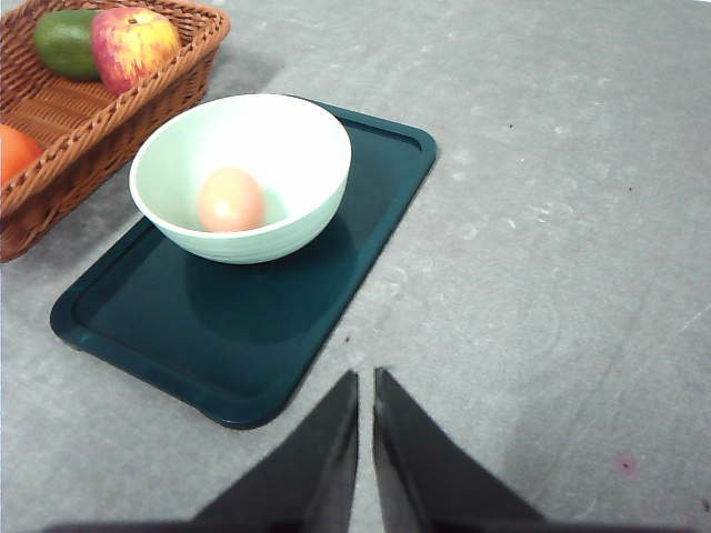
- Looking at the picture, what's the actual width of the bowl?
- roughly 123 mm
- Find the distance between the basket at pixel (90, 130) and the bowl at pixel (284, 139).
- roughly 126 mm
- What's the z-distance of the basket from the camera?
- roughly 332 mm
